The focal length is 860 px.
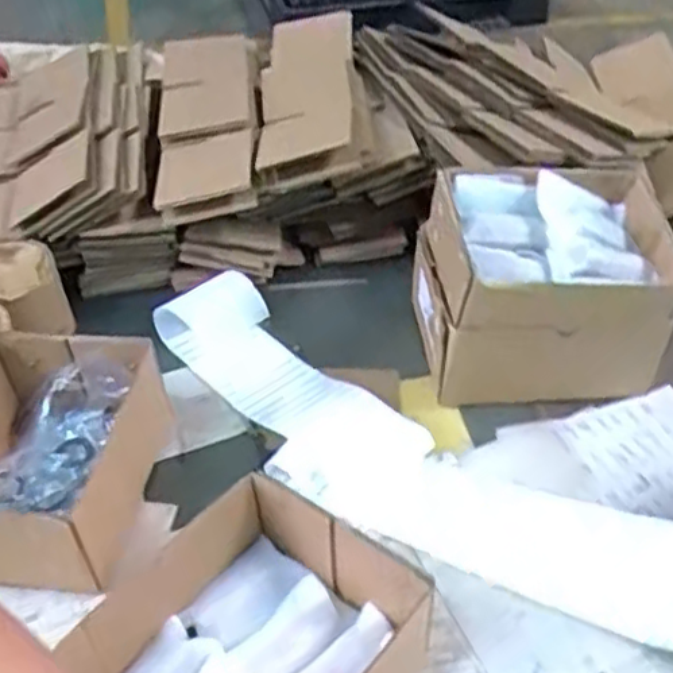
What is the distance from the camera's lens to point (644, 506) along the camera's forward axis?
65.4 centimetres

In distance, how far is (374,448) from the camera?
2.299 ft

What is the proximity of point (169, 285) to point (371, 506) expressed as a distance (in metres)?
0.344

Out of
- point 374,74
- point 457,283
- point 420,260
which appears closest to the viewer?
point 457,283

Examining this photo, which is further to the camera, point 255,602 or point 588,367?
point 588,367

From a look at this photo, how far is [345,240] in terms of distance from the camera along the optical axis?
92.6 centimetres

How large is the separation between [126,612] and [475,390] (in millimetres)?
335

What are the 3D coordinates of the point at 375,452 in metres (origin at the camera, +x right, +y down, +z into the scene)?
(0.032, 0.095, 0.699)

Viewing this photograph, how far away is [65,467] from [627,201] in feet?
1.740

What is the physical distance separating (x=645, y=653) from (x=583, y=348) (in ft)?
0.792

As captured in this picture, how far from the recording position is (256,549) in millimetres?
605

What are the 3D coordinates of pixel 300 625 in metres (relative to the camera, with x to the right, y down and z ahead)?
(-0.024, 0.193, 0.567)

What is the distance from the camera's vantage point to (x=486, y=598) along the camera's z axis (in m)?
0.607

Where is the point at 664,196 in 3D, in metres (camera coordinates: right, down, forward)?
(0.347, -0.148, 0.917)

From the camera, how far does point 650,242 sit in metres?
0.729

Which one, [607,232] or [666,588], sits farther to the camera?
[607,232]

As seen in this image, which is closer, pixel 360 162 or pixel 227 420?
pixel 227 420

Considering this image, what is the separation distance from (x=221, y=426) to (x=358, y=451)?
128 millimetres

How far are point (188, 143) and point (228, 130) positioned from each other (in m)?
0.043

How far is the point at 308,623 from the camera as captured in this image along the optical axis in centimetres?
56.7

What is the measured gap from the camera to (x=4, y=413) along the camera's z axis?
76.2 centimetres

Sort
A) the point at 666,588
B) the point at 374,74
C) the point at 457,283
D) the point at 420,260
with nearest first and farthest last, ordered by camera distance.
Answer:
the point at 666,588 → the point at 457,283 → the point at 420,260 → the point at 374,74

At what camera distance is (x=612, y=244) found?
72.1 centimetres
